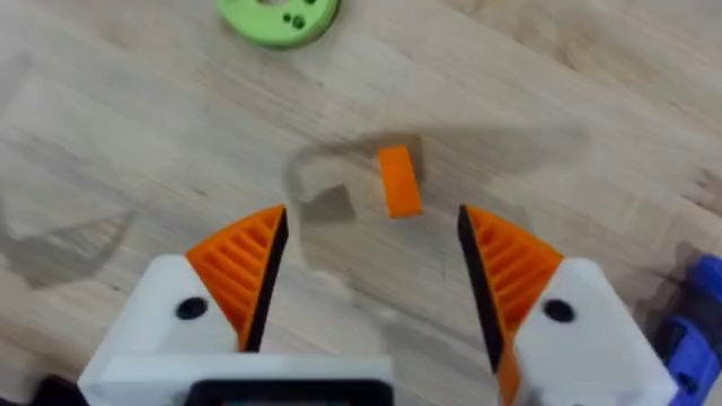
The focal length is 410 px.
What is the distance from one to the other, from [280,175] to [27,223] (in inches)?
8.18

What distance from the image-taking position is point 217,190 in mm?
323

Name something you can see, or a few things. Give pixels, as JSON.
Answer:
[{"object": "lime-green ring", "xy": [279, 15]}]

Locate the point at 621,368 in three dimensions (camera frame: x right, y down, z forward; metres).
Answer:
(0.081, 0.055, 0.131)

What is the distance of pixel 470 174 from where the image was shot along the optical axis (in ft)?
1.046

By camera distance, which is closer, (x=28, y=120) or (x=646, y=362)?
(x=646, y=362)

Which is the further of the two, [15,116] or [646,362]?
[15,116]

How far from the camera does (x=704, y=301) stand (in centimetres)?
29.8

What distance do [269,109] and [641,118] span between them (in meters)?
0.283

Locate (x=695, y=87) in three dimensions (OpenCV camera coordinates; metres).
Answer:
(0.247, -0.082, 0.308)

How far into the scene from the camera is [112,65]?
12.41 inches

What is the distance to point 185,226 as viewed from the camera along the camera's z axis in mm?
328

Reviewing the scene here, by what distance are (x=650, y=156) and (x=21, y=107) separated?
486 mm

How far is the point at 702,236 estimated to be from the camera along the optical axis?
321 mm

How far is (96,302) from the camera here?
337mm

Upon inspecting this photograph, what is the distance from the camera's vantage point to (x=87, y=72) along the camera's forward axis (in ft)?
1.037

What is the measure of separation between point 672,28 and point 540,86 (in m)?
0.104
